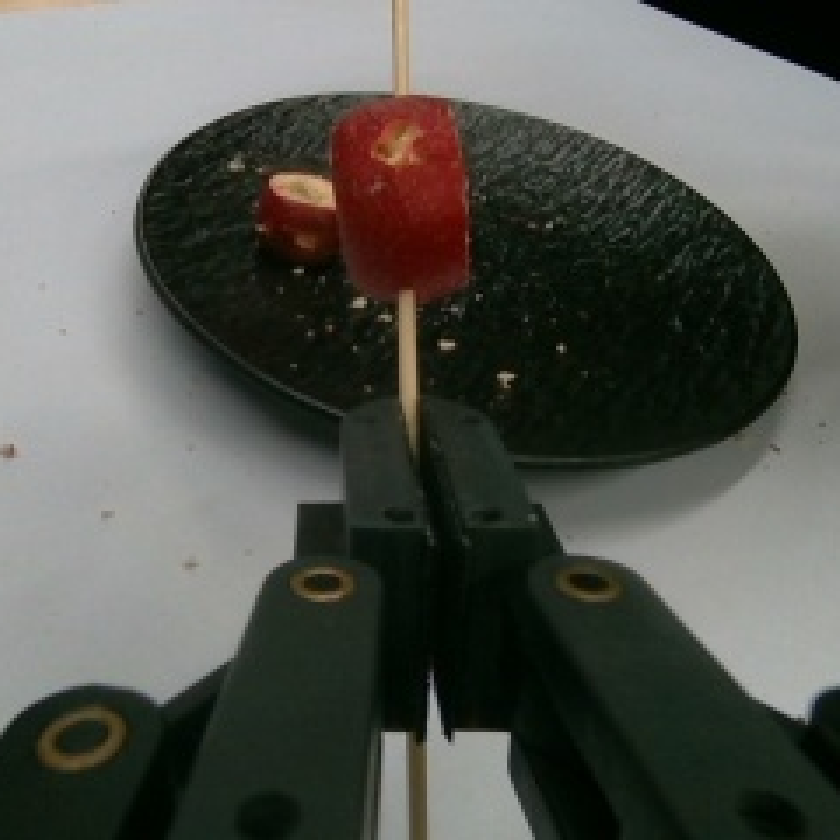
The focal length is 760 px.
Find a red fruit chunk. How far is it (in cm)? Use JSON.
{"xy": [397, 141], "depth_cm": 8.6}
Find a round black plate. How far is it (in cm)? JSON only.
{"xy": [614, 341], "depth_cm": 23.1}
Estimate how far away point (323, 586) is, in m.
0.073
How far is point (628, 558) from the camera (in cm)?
18.5
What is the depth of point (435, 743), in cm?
14.3
